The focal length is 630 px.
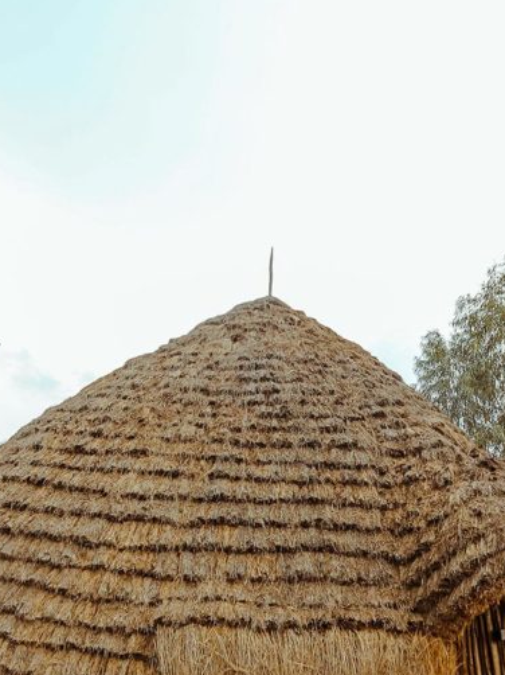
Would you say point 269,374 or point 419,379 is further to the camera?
point 419,379

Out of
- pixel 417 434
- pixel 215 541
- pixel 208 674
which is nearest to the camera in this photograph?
pixel 208 674

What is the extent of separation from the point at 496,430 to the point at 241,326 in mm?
10168

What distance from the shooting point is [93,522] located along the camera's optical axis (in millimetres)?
4572

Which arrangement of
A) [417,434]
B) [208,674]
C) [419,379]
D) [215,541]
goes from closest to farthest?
[208,674] → [215,541] → [417,434] → [419,379]

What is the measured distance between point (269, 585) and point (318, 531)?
1.83 ft

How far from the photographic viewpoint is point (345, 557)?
4274 mm

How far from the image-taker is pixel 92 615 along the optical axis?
13.2 ft

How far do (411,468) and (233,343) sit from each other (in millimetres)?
2545

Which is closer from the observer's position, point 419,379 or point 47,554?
point 47,554

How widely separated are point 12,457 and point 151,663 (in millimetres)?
2430

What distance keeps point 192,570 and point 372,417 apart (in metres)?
2.18

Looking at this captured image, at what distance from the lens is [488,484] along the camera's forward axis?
173 inches

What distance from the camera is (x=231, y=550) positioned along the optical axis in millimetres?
4306

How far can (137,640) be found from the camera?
3.89m

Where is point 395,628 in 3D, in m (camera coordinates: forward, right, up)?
(3.88, 0.95, -1.94)

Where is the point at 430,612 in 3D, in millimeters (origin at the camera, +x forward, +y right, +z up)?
(3920, 1190, -1840)

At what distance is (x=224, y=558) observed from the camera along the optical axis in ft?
14.0

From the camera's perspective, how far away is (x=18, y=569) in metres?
4.38

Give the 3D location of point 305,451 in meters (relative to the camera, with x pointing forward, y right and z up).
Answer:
(4.99, 0.43, -0.94)

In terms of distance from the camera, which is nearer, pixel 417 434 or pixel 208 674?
pixel 208 674

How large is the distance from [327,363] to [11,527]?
3.29 metres

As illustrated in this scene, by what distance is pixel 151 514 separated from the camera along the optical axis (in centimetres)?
456
